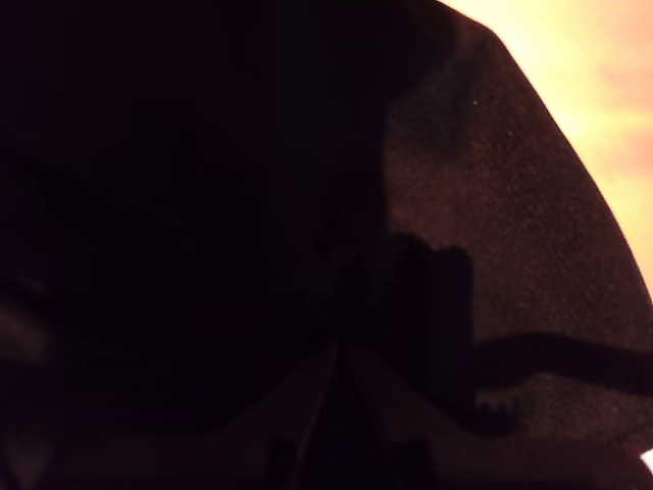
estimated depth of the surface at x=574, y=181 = 11.8 cm
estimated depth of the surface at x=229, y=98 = 11.9 cm
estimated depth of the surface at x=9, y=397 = 13.4 cm
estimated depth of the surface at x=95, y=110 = 12.1 cm
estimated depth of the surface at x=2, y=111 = 12.2 cm
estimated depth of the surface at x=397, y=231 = 11.9 cm
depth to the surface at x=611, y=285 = 12.2 cm
